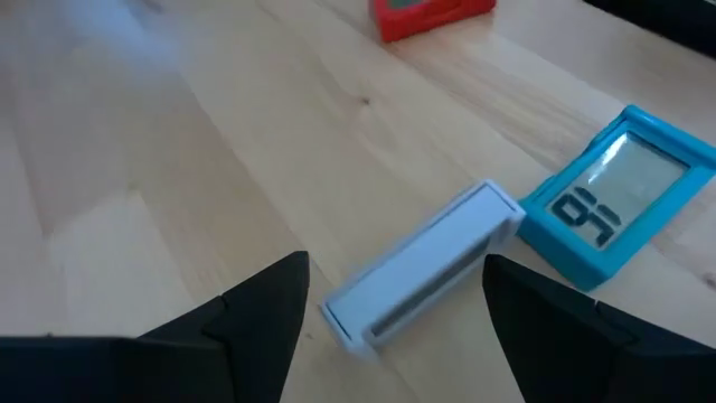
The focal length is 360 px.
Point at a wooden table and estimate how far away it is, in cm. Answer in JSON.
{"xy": [169, 168], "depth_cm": 17.6}
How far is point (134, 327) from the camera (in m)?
0.14
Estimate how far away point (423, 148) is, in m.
0.16
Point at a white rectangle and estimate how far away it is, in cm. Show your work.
Pixel: (425, 269)
Edge pixels: (338, 336), (506, 194)
Size in the image = √((506 − 338)² + (336 − 194)²) = 220 px
Physical size ≈ 6.2 cm
Distance = focal length × physical size / size in the image = 360 × 6.2 / 220 = 10.1 cm
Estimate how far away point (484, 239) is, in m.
0.10
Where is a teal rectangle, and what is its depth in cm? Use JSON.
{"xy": [615, 190], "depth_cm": 12.1}
